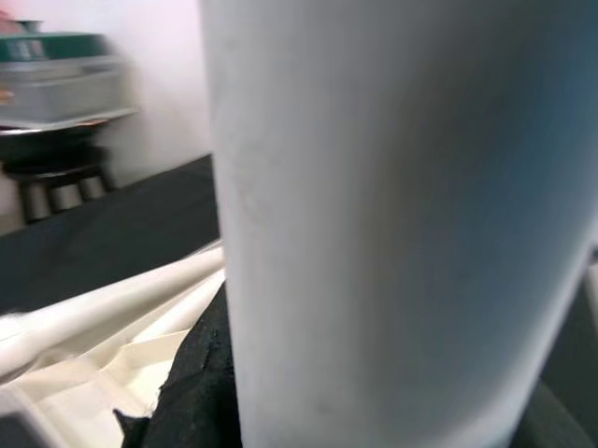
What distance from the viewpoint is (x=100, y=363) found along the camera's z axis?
1.067ft

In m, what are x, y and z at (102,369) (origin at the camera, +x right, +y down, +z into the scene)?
(-0.174, 0.128, 0.321)

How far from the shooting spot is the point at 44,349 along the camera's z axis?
12.93 inches

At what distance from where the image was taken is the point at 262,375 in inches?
2.58

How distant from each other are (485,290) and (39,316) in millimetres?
391

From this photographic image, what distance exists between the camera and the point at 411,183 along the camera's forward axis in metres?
0.05

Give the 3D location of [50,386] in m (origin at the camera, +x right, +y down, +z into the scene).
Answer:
(-0.205, 0.135, 0.302)

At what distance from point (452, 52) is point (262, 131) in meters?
0.03

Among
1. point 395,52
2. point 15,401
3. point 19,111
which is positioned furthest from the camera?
point 19,111

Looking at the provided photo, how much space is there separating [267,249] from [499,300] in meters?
0.04

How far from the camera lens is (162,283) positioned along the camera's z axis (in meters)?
0.39

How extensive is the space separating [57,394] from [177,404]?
1.030 feet

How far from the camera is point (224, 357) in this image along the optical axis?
0.07 m

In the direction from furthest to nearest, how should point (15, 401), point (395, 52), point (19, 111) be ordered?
point (19, 111), point (15, 401), point (395, 52)

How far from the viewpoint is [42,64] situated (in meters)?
0.85

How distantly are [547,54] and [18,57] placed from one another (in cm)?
104.5

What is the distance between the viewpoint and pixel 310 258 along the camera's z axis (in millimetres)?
55

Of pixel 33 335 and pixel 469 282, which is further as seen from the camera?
pixel 33 335

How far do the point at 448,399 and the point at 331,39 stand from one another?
59 millimetres

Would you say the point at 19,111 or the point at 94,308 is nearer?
the point at 94,308

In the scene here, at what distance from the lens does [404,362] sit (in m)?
0.06

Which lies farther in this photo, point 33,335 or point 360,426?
point 33,335

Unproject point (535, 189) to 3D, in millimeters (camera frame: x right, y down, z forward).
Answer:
(36, -5, 60)
